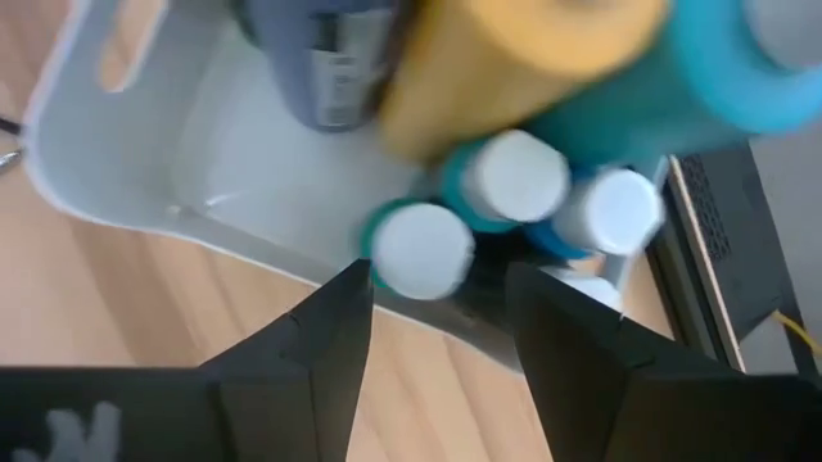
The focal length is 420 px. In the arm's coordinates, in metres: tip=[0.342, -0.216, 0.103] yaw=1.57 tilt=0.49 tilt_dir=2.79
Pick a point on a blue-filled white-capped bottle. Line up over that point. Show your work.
Blue-filled white-capped bottle: at (506, 173)
Going straight down, the gripper lands at: (443, 303)
Gap right in the picture: about 0.020 m
Gap up in the picture: about 0.036 m
Picture right, in the arm's axes = (cos(yaw), sin(yaw)) = (cos(1.57), sin(1.57)) = (0.001, 1.000)
Picture up, in the arm's axes = (-sin(yaw), cos(yaw)) = (-1.000, 0.001)
Move = gap right * picture right + gap up * picture up = 0.020 * (0.001, 1.000) + 0.036 * (-1.000, 0.001) = (-0.036, 0.020) m
Target = tip + move = (0.342, -0.216) + (-0.036, 0.020) = (0.306, -0.196) m
Length of the move = sqrt((-0.036)^2 + 0.020^2) = 0.041 m
Lined up before the move (within 0.02 m)? 0.041 >= 0.02, so no
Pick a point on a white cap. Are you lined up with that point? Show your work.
White cap: at (424, 239)
Going straight down, the gripper lands at: (443, 303)
Gap right in the picture: about -0.005 m
Gap up in the picture: about 0.017 m
Picture right, in the arm's axes = (cos(yaw), sin(yaw)) = (cos(1.57), sin(1.57)) = (0.001, 1.000)
Picture up, in the arm's axes = (-sin(yaw), cos(yaw)) = (-1.000, 0.001)
Move = gap right * picture right + gap up * picture up = -0.005 * (0.001, 1.000) + 0.017 * (-1.000, 0.001) = (-0.017, -0.005) m
Target = tip + move = (0.342, -0.216) + (-0.017, -0.005) = (0.325, -0.221) m
Length of the move = sqrt((-0.017)^2 + (-0.005)^2) = 0.018 m
Lined up (within 0.02 m)? 0.018 < 0.02, so yes
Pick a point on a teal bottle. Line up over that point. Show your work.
Teal bottle: at (709, 91)
Going straight down, the gripper lands at: (443, 303)
Gap right in the picture: about 0.048 m
Gap up in the picture: about 0.046 m
Picture right, in the arm's axes = (cos(yaw), sin(yaw)) = (cos(1.57), sin(1.57)) = (0.001, 1.000)
Picture up, in the arm's axes = (-sin(yaw), cos(yaw)) = (-1.000, 0.001)
Move = gap right * picture right + gap up * picture up = 0.048 * (0.001, 1.000) + 0.046 * (-1.000, 0.001) = (-0.046, 0.048) m
Target = tip + move = (0.342, -0.216) + (-0.046, 0.048) = (0.296, -0.168) m
Length of the move = sqrt((-0.046)^2 + 0.048^2) = 0.066 m
Lined up before the move (within 0.02 m)? 0.066 >= 0.02, so no
